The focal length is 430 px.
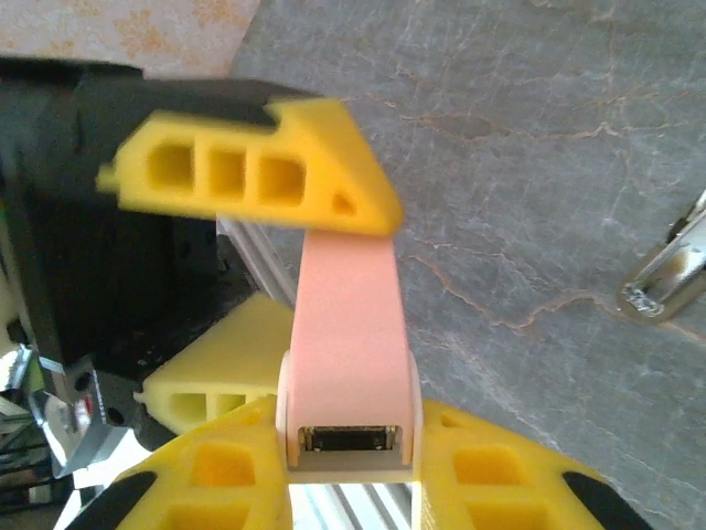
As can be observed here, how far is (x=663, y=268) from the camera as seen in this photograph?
7.76 inches

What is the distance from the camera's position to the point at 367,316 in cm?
8.5

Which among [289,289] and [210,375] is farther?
[289,289]

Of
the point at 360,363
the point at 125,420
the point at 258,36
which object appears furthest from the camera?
the point at 258,36

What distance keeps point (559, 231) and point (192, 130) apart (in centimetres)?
22.0

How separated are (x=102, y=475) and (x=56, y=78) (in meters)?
0.756

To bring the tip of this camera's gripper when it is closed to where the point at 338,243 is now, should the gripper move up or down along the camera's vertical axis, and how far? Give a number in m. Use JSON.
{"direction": "up", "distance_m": 0.039}

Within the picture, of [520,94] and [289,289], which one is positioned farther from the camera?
[289,289]

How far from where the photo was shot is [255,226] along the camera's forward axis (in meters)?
0.461

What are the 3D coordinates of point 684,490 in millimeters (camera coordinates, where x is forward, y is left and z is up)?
(196, -150, -105)

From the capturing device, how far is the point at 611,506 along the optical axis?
5.6cm

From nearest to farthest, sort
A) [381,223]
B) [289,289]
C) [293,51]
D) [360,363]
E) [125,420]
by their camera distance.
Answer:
[360,363]
[381,223]
[125,420]
[289,289]
[293,51]

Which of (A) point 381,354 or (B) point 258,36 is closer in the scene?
(A) point 381,354

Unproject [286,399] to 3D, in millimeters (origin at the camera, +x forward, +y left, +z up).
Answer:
(76, 13, -24)

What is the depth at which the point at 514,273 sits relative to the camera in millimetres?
263

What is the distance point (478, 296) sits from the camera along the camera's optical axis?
10.92 inches

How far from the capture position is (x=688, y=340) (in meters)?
0.201

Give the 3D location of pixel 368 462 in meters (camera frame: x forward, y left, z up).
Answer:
(0.074, -0.002, -0.034)

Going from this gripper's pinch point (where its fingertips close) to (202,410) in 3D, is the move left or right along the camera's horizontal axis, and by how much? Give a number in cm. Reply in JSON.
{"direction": "left", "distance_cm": 4.4}

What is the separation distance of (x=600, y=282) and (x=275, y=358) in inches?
7.37

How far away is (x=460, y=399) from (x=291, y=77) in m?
0.360

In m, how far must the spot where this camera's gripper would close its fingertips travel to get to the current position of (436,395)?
0.209

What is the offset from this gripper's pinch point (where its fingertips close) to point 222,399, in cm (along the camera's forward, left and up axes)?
(2.4, 3.7, -0.2)

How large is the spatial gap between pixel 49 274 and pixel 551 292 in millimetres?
235

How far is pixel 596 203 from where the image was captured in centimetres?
23.6

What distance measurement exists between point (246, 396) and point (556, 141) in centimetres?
23.0

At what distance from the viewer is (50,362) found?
4.54 inches
